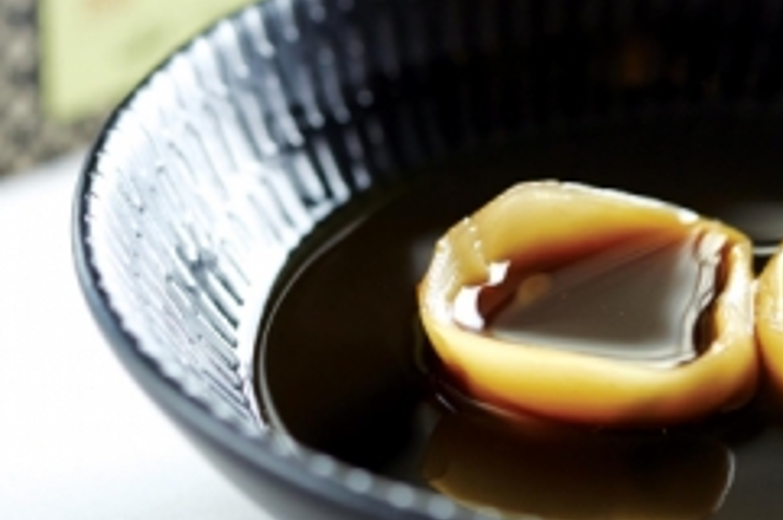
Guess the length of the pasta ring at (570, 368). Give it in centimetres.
Probably 3.8 cm.
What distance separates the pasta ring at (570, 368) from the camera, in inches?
Looks like 15.6 in.
